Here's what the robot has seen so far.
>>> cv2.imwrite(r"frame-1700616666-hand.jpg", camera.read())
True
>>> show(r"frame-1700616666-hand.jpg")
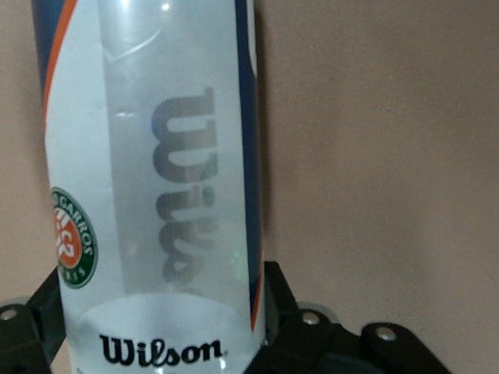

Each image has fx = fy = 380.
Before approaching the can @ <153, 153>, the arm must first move 0 mm to the left and 66 mm up.
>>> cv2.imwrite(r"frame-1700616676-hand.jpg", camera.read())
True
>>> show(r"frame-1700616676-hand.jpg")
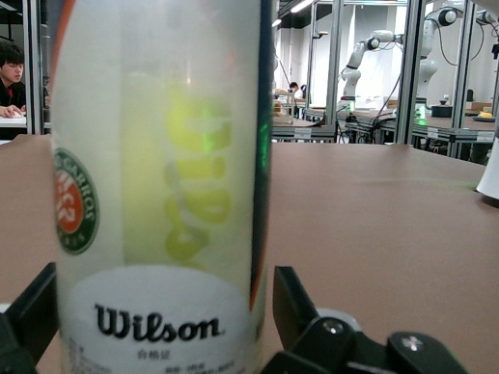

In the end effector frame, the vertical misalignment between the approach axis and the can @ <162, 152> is 67 mm up.
